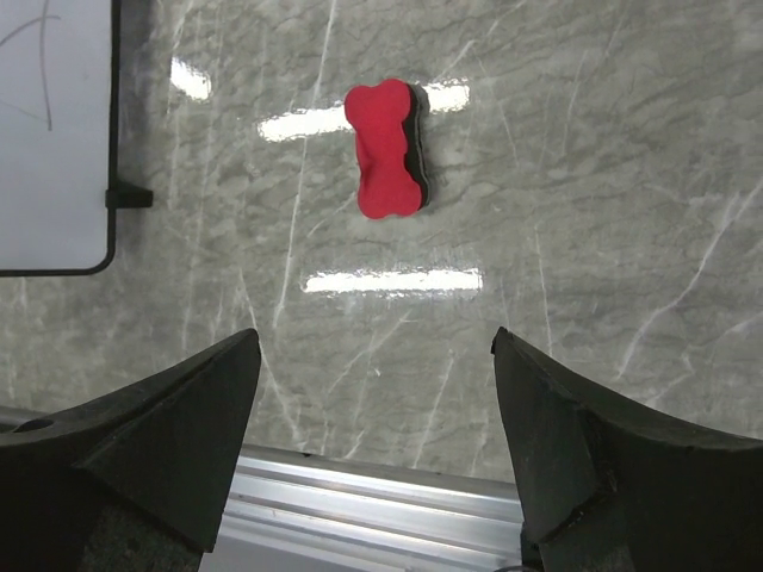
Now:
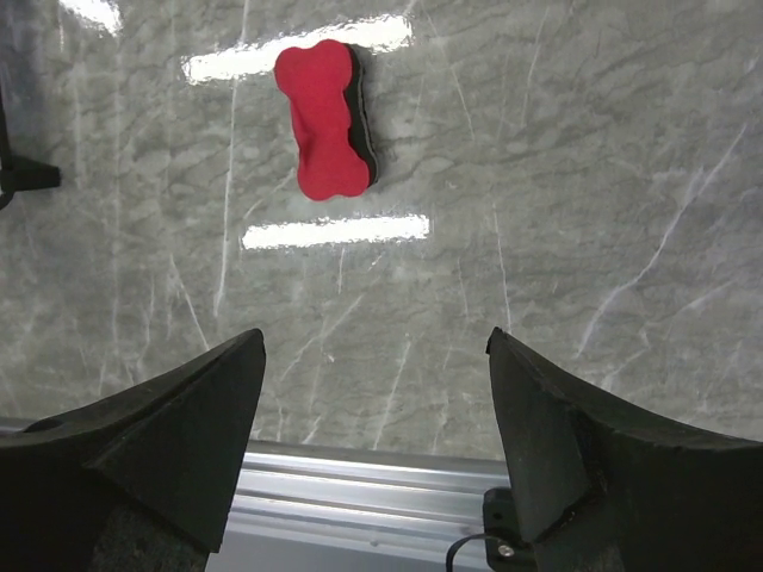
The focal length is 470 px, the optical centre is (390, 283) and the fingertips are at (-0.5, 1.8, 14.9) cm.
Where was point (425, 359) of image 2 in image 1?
[466, 376]
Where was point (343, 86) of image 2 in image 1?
[402, 118]
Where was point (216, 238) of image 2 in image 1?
[281, 255]
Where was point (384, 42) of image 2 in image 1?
[439, 83]
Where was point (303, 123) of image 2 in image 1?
[365, 150]
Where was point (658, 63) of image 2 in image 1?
[690, 97]
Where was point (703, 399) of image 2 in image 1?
[753, 430]
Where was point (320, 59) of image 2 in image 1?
[383, 96]
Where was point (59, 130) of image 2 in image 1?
[160, 159]
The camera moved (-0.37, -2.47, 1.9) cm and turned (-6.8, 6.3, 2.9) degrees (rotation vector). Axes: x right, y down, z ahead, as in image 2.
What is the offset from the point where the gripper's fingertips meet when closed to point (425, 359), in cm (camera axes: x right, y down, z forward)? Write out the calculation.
Same point in image 1: (466, 376)
Lens distortion: small
Without the rotation = (466, 376) rotated by (6.8, -6.3, -2.9) degrees = (416, 316)
Parallax in y = 316 - 359 = -43 px
Pixels from centre = 316 - 283 = 33 px
Depth = (focal length * move down - pixels from centre * move ahead) / parallax = (470 * (-2.47) - 33 * 1.9) / (-43) = (-1160.9 - 62.7) / (-43) = -1223.6 / (-43) = 28.5 cm
Right of the camera = (x - centre x) * depth / focal length = (425 - 390) * 28.5 / 470 = 2.1 cm
Down from the camera = (y - centre y) * depth / focal length = (359 - 283) * 28.5 / 470 = 4.6 cm
From the fingertips = (right, down, depth) - fingertips = (2.1, 4.6, 28.5) - (-0.5, 1.8, 14.9) = (2.6, 2.8, 13.6) cm
Would closing now pinch that exact spot? no
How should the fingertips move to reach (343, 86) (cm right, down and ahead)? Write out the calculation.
Same point in image 1: (402, 118)
Lens distortion: small
Without the rotation = (402, 118) rotated by (6.8, -6.3, -2.9) degrees = (339, 52)
Parallax in y = 52 - 86 = -34 px
Pixels from centre = 52 - 283 = -231 px
Depth = (focal length * move down - pixels from centre * move ahead) / parallax = (470 * (-2.47) - (-231) * 1.9) / (-34) = (-1160.9 - (-438.9)) / (-34) = -722 / (-34) = 21.2 cm
Right of the camera = (x - centre x) * depth / focal length = (343 - 390) * 21.2 / 470 = -2.1 cm
Down from the camera = (y - centre y) * depth / focal length = (86 - 283) * 21.2 / 470 = -8.9 cm
From the fingertips = (right, down, depth) - fingertips = (-2.1, -8.9, 21.2) - (-0.5, 1.8, 14.9) = (-1.6, -10.7, 6.3) cm
Would closing now pinch that exact spot? no
